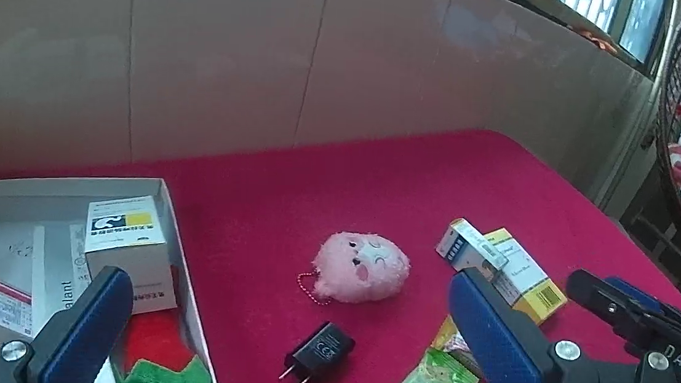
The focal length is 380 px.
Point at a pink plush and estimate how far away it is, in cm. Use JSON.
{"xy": [363, 265], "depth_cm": 27.4}
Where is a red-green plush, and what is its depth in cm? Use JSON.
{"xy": [163, 376], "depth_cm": 16.0}
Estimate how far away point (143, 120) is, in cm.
36.2
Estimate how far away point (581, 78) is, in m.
0.775
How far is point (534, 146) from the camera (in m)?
0.822
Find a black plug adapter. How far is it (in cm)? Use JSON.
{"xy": [318, 354], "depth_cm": 22.5}
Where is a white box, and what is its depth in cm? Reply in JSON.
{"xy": [197, 332], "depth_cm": 20.5}
